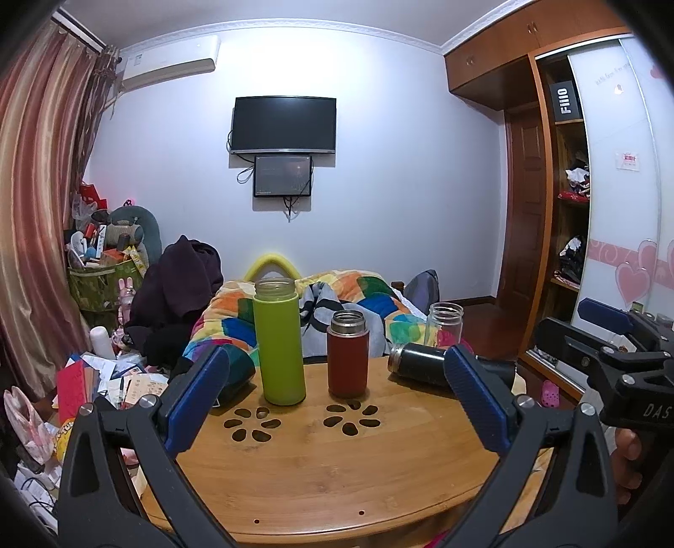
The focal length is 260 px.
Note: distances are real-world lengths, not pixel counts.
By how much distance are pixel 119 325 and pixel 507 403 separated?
4.518 feet

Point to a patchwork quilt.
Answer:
(362, 303)

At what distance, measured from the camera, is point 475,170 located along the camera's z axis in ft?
6.70

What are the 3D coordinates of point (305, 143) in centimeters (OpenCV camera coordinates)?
(-22.1, -90.4, 164.1)

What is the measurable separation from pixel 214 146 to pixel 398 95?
150.9cm

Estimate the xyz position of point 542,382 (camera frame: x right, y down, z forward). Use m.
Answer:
(1.231, 0.657, 1.080)

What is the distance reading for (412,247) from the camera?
2.08 meters

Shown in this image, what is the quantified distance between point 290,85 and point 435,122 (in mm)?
1239

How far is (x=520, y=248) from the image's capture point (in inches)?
78.44

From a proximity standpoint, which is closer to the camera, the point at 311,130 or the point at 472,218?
the point at 311,130

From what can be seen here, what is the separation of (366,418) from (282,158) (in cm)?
169.9

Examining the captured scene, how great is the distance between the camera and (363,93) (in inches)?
65.94

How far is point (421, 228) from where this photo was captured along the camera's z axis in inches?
80.84

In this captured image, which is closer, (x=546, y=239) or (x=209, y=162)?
(x=546, y=239)

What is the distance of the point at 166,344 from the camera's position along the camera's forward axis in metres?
0.66

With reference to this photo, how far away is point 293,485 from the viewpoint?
0.20m

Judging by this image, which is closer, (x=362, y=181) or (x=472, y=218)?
(x=362, y=181)

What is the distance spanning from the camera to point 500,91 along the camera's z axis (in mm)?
1499
